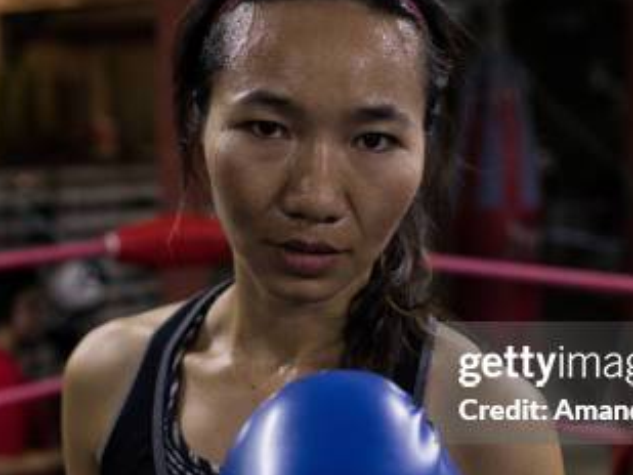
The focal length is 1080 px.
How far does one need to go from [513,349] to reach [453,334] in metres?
0.27

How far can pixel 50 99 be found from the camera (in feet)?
18.2

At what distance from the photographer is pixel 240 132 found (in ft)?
2.99

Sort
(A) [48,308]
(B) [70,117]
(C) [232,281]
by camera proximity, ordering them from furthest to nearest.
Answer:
(B) [70,117] > (A) [48,308] > (C) [232,281]

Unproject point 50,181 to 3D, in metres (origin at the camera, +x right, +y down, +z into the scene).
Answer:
(-1.46, -0.31, 5.91)

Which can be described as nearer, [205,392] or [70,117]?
[205,392]

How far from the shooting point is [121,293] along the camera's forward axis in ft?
21.3

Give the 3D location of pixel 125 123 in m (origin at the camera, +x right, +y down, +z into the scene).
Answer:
(-1.13, -0.67, 6.38)

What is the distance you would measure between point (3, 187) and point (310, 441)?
5045mm

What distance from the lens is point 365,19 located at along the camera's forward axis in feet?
2.99

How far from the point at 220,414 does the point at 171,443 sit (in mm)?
58

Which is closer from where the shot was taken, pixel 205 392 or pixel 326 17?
pixel 326 17

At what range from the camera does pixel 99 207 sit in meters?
6.48

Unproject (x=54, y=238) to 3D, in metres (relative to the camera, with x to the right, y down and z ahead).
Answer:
(-1.46, 0.01, 6.01)

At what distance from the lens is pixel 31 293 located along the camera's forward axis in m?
2.97

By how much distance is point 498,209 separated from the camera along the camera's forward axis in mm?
4716

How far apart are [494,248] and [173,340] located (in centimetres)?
369

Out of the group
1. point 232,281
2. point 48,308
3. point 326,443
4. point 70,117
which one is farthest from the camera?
point 70,117

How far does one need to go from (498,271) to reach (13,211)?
165 inches

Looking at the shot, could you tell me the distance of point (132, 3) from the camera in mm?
5237

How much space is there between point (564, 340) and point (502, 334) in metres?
0.16

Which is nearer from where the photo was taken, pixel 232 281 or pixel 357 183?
pixel 357 183

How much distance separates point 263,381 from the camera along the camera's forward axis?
1.08 meters
